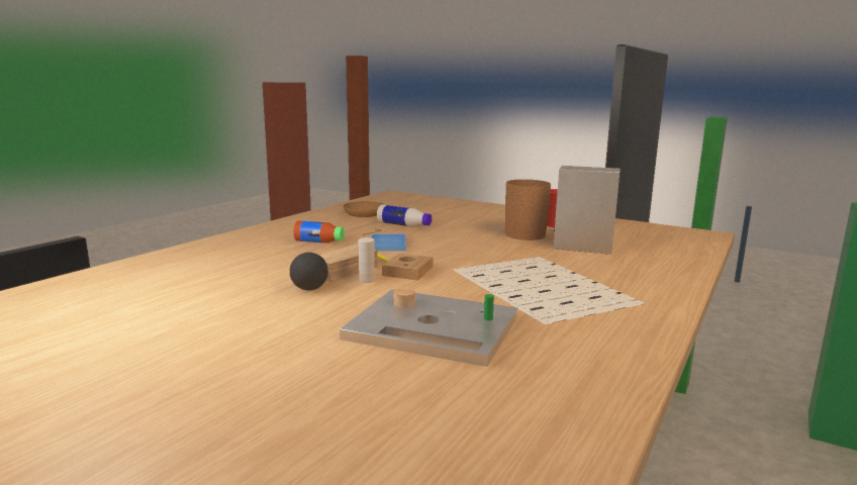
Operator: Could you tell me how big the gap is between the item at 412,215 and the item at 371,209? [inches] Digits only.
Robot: 1.7
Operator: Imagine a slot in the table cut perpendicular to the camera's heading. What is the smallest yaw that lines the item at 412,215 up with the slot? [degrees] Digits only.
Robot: 28
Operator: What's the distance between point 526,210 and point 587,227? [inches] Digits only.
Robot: 5.9
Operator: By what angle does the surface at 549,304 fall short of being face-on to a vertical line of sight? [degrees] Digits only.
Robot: 0
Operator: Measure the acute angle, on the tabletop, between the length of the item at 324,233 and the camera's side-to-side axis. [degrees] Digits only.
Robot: 13
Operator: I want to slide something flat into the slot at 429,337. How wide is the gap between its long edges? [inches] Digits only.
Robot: 1.0
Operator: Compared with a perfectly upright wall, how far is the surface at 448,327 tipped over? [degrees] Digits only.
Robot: 90
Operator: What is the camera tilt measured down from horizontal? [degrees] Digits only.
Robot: 15
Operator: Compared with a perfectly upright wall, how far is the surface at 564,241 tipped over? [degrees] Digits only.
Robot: 0
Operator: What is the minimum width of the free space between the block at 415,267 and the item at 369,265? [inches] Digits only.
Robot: 0.9
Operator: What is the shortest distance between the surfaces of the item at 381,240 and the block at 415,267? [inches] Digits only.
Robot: 3.5
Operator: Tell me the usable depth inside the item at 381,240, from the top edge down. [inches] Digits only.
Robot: 0.3
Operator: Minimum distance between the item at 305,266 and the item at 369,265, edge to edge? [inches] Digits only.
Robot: 2.4
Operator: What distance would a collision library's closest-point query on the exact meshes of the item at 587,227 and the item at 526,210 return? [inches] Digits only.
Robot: 1.3
